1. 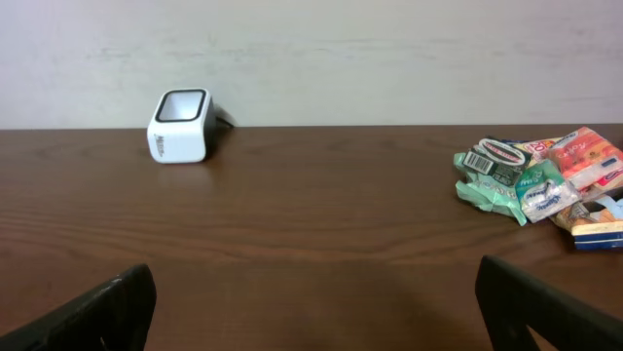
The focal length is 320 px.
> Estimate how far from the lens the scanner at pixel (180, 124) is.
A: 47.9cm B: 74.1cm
A: 47.9cm
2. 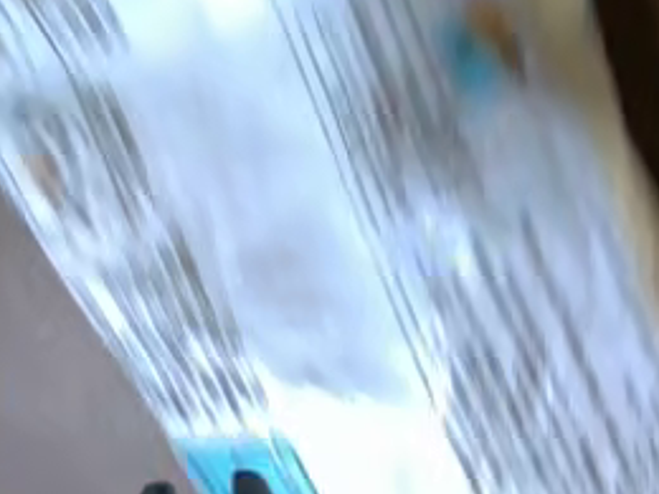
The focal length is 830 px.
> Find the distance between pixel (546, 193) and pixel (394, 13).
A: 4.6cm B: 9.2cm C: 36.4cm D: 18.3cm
A: 4.6cm
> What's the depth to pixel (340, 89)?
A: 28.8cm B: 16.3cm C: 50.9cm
B: 16.3cm
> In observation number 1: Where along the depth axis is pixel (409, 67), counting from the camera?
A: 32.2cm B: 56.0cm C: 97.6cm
B: 56.0cm
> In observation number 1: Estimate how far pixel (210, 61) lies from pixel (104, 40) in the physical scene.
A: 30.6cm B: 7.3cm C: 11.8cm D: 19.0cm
D: 19.0cm
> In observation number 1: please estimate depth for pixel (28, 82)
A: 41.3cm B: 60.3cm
B: 60.3cm
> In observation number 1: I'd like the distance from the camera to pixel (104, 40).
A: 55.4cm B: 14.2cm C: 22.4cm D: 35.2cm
A: 55.4cm
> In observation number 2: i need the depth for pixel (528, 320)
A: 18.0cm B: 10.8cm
A: 18.0cm
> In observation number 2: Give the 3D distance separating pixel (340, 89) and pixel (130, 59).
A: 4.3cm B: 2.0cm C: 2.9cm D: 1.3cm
A: 4.3cm
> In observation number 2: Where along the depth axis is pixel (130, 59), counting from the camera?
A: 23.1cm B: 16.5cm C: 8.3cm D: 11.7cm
B: 16.5cm
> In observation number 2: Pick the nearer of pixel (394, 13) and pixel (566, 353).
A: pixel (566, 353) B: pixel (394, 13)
B: pixel (394, 13)
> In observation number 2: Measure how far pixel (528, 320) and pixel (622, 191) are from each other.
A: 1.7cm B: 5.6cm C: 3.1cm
C: 3.1cm
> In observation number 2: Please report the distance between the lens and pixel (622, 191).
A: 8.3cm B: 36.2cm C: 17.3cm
C: 17.3cm
